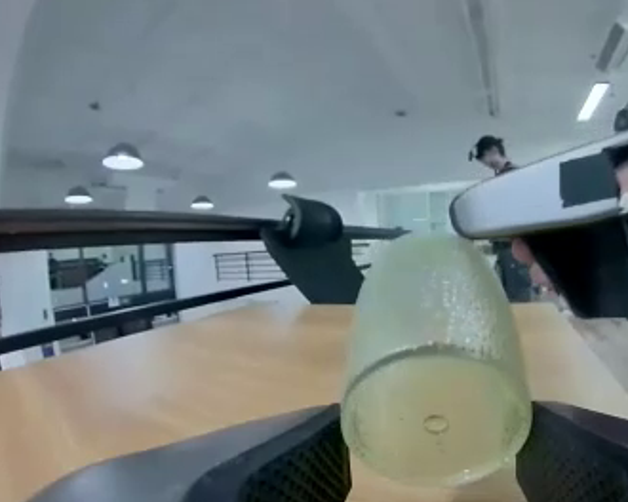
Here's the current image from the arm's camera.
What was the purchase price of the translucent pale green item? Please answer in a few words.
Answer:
The photo cannot tell.
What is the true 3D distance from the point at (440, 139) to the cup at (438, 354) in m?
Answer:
5.6 metres.
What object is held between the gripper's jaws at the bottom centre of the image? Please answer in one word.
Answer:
Cup
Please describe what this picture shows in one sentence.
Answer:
A gripper holds a translucent pale green cup above a light wooden surface in a bright indoor space with hanging lamps, while a person stands in the background on the right.
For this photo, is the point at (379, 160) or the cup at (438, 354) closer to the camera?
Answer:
The cup at (438, 354).
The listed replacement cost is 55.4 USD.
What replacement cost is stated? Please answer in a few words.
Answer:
55.4 USD
